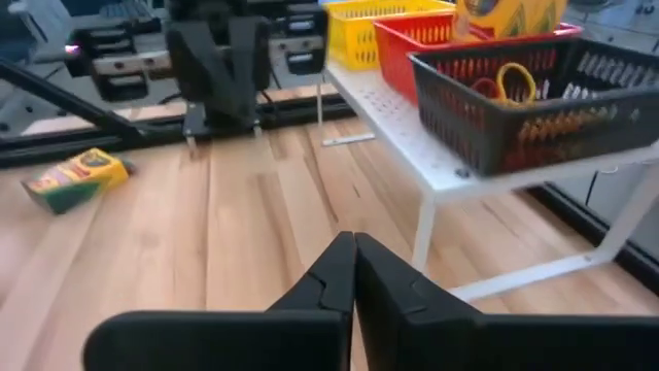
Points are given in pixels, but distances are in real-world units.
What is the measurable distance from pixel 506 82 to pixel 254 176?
31.8 centimetres

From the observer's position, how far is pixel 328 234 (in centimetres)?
36.7

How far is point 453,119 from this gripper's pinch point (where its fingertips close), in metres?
0.137

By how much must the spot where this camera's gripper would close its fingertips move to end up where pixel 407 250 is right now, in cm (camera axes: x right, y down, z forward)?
(7.3, 4.6, 23.5)

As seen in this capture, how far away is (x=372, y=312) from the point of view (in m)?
0.080

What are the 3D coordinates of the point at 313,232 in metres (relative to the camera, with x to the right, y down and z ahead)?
(-0.015, 0.049, 0.370)

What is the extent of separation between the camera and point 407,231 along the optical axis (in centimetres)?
36.6

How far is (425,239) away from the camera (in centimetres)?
23.2

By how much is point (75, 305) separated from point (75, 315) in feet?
0.041

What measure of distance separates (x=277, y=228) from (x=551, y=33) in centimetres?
31.2

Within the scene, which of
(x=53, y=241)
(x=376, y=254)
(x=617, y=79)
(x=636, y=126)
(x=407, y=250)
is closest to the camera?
(x=376, y=254)

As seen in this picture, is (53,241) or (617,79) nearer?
(617,79)

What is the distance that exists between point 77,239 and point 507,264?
1.512 ft

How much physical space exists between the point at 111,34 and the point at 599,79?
13.99 inches

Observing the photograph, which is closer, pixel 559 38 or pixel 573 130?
pixel 573 130

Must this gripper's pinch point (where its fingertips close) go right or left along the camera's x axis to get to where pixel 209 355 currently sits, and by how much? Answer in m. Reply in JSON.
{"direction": "left", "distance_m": 0.023}

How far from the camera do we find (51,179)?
421mm

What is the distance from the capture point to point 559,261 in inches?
12.68

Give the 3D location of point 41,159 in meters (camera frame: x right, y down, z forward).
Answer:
(-0.435, -0.044, 0.504)

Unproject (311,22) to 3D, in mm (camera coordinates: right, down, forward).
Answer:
(-12, -135, 270)

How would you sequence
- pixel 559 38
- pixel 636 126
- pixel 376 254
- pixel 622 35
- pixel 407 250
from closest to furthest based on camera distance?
pixel 376 254 < pixel 636 126 < pixel 559 38 < pixel 407 250 < pixel 622 35

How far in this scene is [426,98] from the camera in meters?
0.237

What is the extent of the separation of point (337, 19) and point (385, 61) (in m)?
0.082

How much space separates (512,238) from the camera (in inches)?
13.87

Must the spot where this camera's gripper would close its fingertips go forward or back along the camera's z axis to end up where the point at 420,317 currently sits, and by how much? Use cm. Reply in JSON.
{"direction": "back", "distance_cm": 5.2}

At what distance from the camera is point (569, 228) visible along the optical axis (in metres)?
0.360
